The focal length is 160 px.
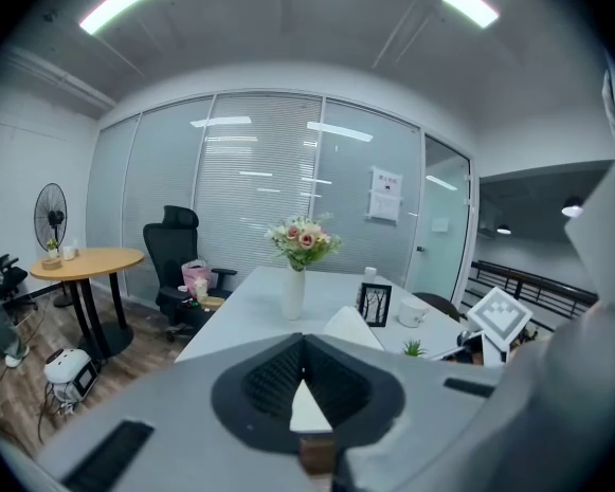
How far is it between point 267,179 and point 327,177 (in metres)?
0.524

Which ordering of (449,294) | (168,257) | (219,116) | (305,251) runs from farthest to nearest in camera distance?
1. (449,294)
2. (219,116)
3. (168,257)
4. (305,251)

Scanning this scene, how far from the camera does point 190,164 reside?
4.018 ft

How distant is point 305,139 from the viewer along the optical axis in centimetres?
129.8

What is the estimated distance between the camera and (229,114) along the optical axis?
1207 millimetres

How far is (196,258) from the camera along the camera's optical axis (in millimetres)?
1230

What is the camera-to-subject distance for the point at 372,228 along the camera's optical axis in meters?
1.437

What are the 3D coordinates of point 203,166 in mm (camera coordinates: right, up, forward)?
(-948, 744, 1242)

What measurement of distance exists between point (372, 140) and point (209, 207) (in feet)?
5.443

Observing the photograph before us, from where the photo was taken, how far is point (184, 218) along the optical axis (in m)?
1.073

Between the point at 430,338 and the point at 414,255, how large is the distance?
1311mm

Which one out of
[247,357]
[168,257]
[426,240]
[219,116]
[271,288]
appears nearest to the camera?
[247,357]

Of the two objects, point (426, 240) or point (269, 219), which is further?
point (426, 240)

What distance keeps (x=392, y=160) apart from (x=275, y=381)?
183.1 centimetres

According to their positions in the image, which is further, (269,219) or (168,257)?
(269,219)

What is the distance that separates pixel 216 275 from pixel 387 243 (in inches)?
64.90

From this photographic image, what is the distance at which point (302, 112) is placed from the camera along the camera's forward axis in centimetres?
126.8

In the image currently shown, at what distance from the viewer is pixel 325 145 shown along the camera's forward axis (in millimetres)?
1317

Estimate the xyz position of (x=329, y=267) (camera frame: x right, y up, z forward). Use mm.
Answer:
(202, -192, 1432)

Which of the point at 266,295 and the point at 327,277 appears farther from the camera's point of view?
the point at 327,277

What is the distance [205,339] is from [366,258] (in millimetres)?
1404

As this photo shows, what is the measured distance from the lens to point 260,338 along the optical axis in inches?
15.34

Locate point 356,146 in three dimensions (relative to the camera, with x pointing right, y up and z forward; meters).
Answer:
(0.455, 0.938, 1.344)
